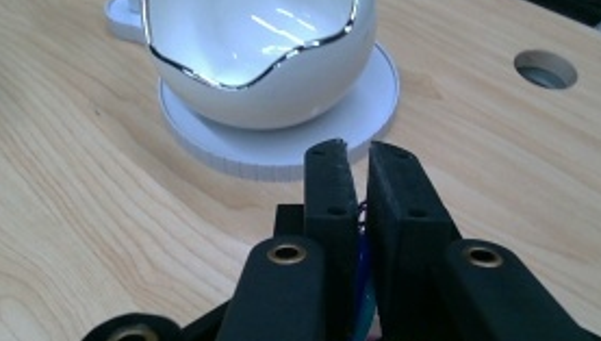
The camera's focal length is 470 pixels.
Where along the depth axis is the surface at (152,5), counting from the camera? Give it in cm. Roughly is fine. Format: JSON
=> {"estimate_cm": 28}
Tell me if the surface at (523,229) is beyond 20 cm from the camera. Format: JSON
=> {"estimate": true}
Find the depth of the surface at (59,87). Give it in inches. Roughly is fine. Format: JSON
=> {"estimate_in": 14}
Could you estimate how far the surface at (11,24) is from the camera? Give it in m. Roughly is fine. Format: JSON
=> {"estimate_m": 0.39}
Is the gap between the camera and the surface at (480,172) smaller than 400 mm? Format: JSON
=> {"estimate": true}
